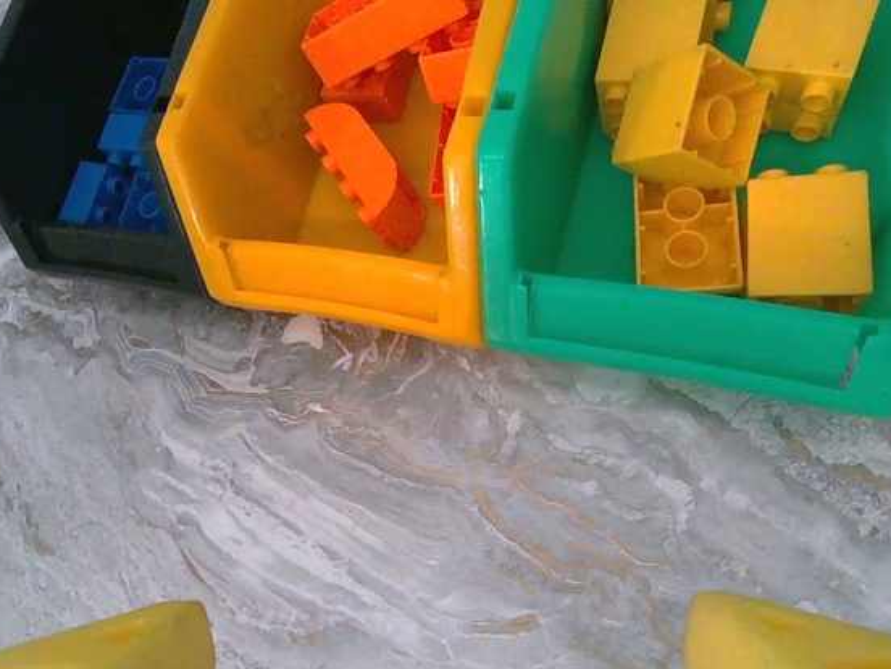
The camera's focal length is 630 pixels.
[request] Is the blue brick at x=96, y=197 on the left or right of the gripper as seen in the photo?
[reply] left
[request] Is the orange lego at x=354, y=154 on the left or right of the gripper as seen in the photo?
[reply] left
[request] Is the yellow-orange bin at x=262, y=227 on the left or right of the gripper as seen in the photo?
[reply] left
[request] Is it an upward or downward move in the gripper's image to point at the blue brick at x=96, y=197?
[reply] up
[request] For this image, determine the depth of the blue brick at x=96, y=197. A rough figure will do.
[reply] 12 inches
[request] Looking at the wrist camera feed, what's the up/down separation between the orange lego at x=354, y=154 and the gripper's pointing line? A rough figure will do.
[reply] 2 inches up
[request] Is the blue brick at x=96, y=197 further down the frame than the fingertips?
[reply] no
